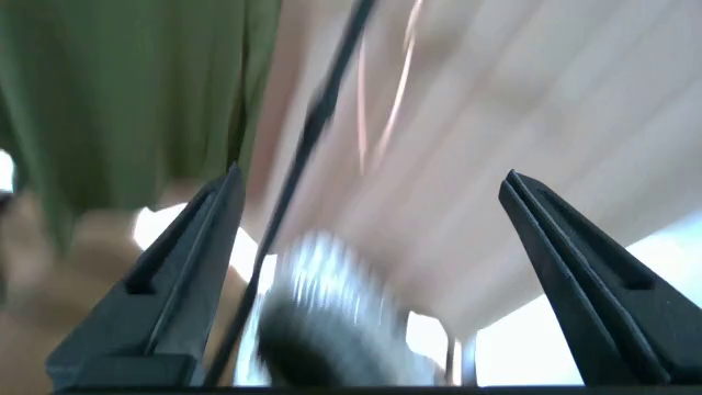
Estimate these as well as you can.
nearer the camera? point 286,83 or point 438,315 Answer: Point 286,83
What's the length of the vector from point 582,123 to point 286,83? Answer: Roughly 25.1 inches
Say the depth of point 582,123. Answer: Roughly 29.9 inches
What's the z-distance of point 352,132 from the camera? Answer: Roughly 32.1 inches
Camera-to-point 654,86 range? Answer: Roughly 27.1 inches
